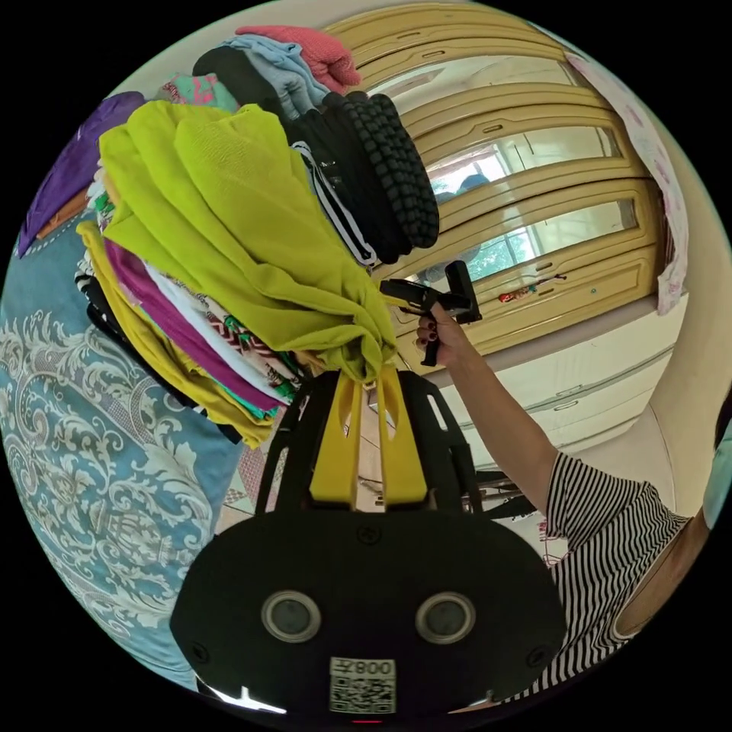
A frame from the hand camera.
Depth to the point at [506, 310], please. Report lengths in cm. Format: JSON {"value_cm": 115.3}
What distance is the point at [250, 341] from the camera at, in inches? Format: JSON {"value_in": 8.4}
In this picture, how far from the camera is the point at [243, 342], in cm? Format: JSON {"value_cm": 21.2}
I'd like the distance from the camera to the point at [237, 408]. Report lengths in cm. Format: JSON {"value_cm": 26.9}
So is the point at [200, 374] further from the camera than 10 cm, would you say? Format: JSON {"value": true}
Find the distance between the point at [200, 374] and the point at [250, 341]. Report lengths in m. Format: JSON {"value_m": 0.111}
